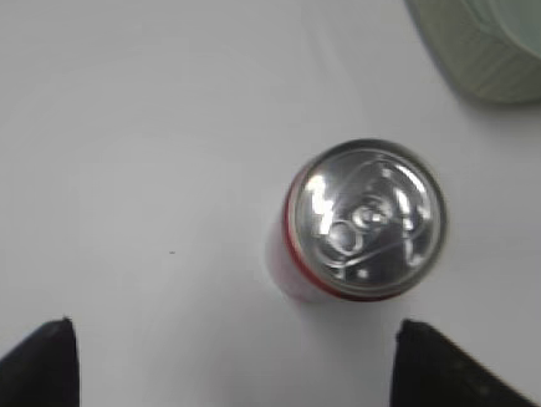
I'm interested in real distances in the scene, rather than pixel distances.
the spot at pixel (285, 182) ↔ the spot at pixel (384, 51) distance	9.9 cm
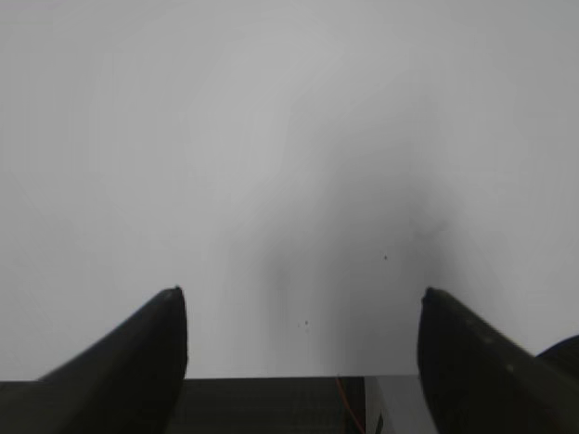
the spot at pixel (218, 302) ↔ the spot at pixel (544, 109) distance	20.1 cm
